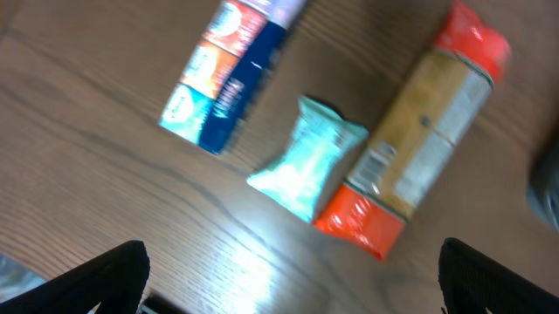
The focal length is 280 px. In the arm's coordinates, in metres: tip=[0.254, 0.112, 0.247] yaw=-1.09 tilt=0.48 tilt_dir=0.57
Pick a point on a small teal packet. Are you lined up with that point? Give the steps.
Small teal packet: at (292, 179)
Going straight down, the gripper lands at: (289, 191)
Offset right in the picture ≈ 0.003 m
Offset up in the picture ≈ 0.014 m
Picture right, in the arm's axes = (cos(yaw), sin(yaw)) = (cos(-1.09), sin(-1.09)) = (0.462, -0.887)
Picture up, in the arm's axes = (-sin(yaw), cos(yaw)) = (0.887, 0.462)
Move = offset right × picture right + offset up × picture up = 0.003 × (0.462, -0.887) + 0.014 × (0.887, 0.462) = (0.014, 0.004) m
New position = tip + move = (0.254, 0.112) + (0.014, 0.004) = (0.268, 0.116) m
Distance to move = √(0.014² + 0.004²) = 0.015 m
Lined up (within 0.02 m)? 0.015 < 0.02, so yes
